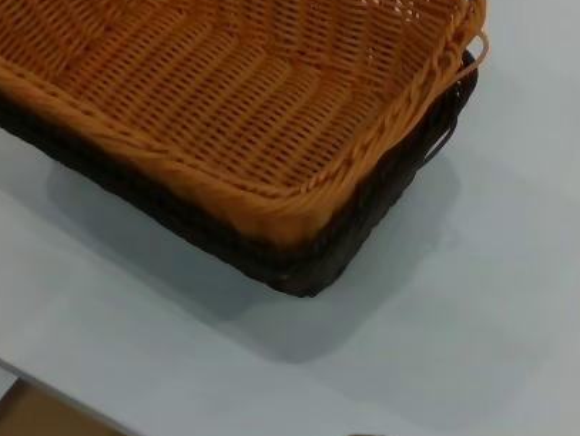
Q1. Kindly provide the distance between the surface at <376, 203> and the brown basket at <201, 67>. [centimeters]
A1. approximately 19.9 cm

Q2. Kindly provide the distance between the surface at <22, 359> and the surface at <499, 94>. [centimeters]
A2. approximately 38.6 cm

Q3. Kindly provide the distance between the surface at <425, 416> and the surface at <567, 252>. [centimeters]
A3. approximately 15.2 cm

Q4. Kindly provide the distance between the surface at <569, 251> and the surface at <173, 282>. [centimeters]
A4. approximately 25.9 cm

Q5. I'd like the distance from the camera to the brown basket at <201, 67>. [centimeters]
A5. approximately 61.7 cm

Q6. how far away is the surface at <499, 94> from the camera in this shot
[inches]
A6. approximately 25.7 in

